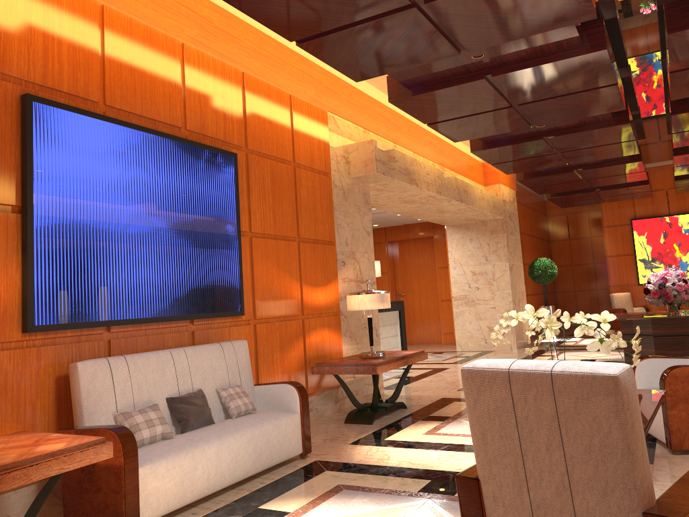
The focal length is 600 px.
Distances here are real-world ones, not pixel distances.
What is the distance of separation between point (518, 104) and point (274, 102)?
2807 millimetres

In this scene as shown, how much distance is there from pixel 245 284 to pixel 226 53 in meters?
2.15

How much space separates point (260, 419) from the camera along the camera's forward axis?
14.2 ft

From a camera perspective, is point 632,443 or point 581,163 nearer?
point 632,443

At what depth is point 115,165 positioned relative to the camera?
4180 millimetres

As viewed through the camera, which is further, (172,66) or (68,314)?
(172,66)

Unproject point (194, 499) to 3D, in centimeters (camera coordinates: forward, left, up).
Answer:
(357, 90, -159)

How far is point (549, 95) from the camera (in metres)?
6.53

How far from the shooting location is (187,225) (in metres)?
4.73

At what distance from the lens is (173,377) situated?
4110 mm

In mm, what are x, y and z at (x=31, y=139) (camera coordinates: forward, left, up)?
(3636, 1910, 583)

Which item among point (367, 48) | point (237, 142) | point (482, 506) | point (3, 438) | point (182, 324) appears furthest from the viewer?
point (237, 142)

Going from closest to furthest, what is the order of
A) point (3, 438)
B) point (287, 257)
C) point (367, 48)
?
point (3, 438) < point (367, 48) < point (287, 257)

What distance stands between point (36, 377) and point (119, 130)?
175 centimetres

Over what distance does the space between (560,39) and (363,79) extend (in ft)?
5.90

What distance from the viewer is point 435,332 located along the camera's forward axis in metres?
15.0

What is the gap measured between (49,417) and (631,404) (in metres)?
3.29

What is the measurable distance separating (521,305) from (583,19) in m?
9.28

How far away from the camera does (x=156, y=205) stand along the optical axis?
4.47 meters

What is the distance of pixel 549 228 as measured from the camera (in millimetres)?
18840

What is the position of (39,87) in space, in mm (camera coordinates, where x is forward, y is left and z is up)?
(3814, 1952, 943)

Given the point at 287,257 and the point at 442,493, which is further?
the point at 287,257

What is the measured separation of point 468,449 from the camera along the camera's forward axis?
4.60 m
